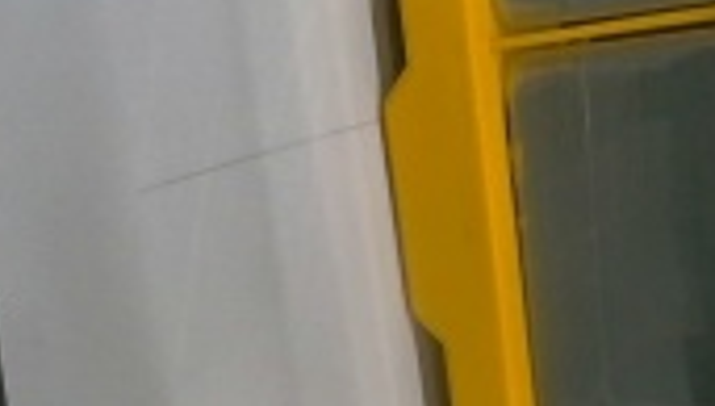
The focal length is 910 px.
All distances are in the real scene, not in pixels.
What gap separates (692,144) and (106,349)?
127 mm

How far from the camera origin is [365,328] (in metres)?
0.20

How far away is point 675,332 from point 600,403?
0.03 metres

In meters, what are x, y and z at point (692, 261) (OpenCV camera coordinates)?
(0.073, 0.013, 0.196)

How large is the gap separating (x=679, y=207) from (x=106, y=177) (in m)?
0.12

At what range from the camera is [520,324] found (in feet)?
0.70

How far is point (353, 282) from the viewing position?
0.20 metres

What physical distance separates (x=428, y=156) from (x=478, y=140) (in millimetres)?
13

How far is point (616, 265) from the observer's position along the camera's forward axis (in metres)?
0.20

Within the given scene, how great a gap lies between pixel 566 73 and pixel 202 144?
0.284 feet

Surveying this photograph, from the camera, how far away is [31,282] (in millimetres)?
120

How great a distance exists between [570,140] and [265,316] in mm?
81

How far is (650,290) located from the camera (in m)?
0.20

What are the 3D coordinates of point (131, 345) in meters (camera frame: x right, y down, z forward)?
(-0.034, 0.022, 0.136)

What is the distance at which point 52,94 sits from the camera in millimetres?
126

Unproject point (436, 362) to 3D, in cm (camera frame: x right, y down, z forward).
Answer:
(2.1, 4.1, 23.1)

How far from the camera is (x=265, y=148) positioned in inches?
6.71

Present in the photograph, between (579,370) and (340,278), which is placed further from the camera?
(579,370)

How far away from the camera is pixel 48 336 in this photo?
12.2 centimetres
